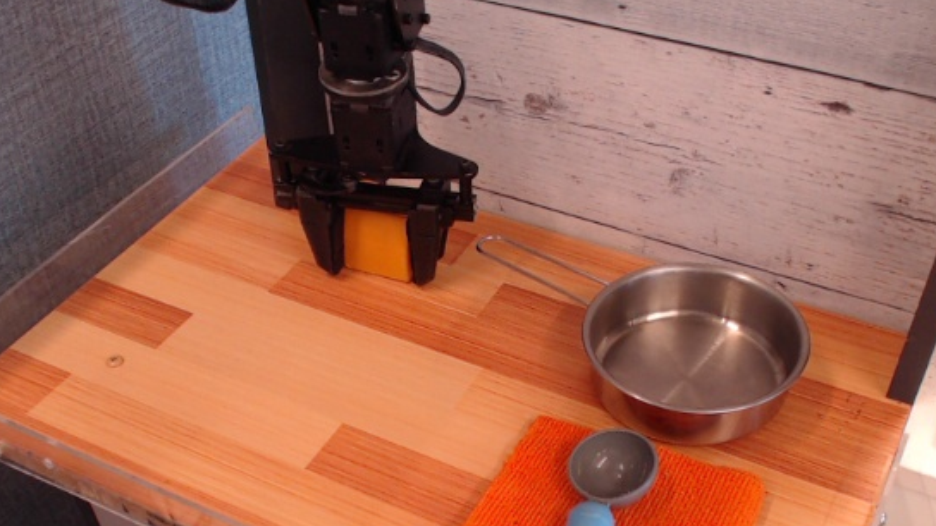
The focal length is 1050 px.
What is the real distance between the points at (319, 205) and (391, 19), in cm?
10.1
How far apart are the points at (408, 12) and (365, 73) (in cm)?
3.2
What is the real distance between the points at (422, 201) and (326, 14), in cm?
9.8
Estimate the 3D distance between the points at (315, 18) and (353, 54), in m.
0.023
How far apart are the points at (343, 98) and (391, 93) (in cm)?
2.1
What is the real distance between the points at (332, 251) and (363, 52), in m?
0.118
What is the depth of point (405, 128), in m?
0.505
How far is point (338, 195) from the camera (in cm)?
51.9
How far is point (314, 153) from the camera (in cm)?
50.7
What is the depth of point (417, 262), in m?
0.528
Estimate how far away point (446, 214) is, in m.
0.514
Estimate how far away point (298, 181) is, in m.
0.515
